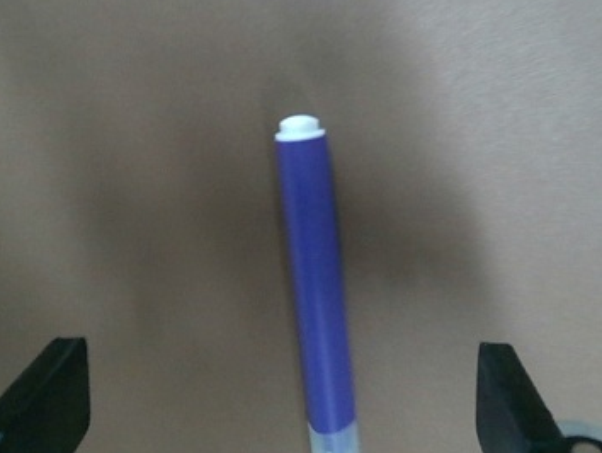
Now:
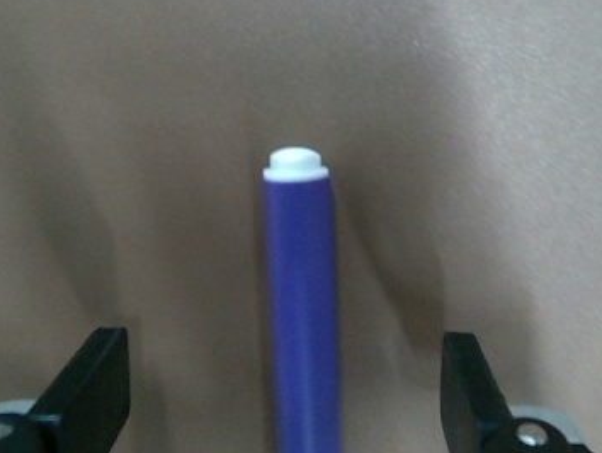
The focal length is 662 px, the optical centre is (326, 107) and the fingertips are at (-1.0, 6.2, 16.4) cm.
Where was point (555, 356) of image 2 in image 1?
[506, 263]
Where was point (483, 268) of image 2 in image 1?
[448, 199]
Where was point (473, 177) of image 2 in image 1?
[436, 130]
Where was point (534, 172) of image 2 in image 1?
[483, 122]
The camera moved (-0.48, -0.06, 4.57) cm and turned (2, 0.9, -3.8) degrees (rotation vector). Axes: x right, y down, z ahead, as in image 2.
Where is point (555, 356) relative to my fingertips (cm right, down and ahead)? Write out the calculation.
Same point in image 1: (506, 263)
Lens distortion: small
Without the rotation = (506, 263) rotated by (-2, -0.9, 3.8) degrees = (485, 298)
Shift in x = 485 - 555 = -70 px
Pixels from centre = 485 - 326 = 159 px
Depth = (focal length × move right - pixels from centre × move ahead) / shift = (662 × (-0.48) - 159 × 4.57) / (-70) = (-317.76 - 726.63) / (-70) = -1044.39 / (-70) = 14.9 cm
Right of the camera = (x - centre x) × depth / focal length = (555 - 326) × 14.9 / 662 = 5.2 cm
Down from the camera = (y - centre y) × depth / focal length = (356 - 107) × 14.9 / 662 = 5.6 cm
From the fingertips = (right, down, depth) - fingertips = (5.2, 5.6, 14.9) - (-1.0, 6.2, 16.4) = (6.2, -0.6, -1.5) cm
Would closing now pinch that exact spot? no
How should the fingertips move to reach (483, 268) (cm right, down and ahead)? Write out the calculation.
Same point in image 1: (448, 199)
Lens distortion: small
Without the rotation = (448, 199) rotated by (-2, -0.9, 3.8) degrees = (431, 230)
Shift in x = 431 - 483 = -52 px
Pixels from centre = 431 - 326 = 105 px
Depth = (focal length × move right - pixels from centre × move ahead) / shift = (662 × (-0.48) - 105 × 4.57) / (-52) = (-317.76 - 479.85) / (-52) = -797.61 / (-52) = 15.3 cm
Right of the camera = (x - centre x) × depth / focal length = (483 - 326) × 15.3 / 662 = 3.6 cm
Down from the camera = (y - centre y) × depth / focal length = (268 - 107) × 15.3 / 662 = 3.7 cm
From the fingertips = (right, down, depth) - fingertips = (3.6, 3.7, 15.3) - (-1.0, 6.2, 16.4) = (4.6, -2.5, -1.1) cm
Would closing now pinch that exact spot? no
